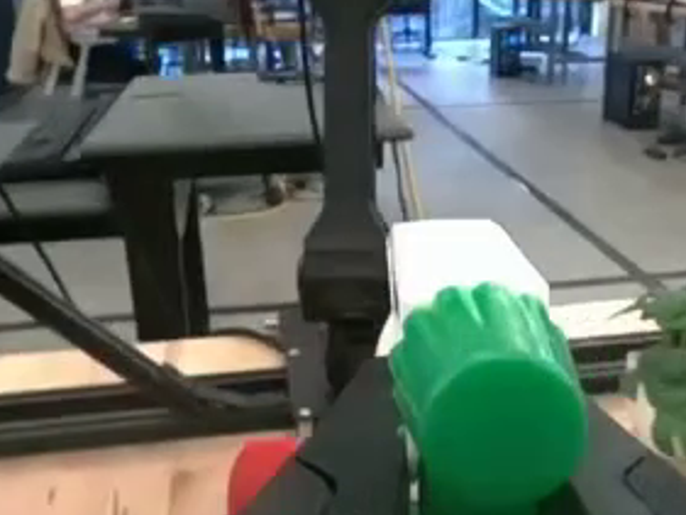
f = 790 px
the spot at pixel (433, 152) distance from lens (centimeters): 465.3
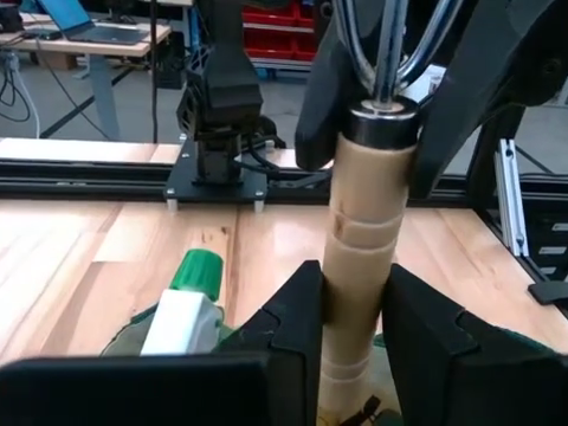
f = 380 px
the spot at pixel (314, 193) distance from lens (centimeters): 51.3
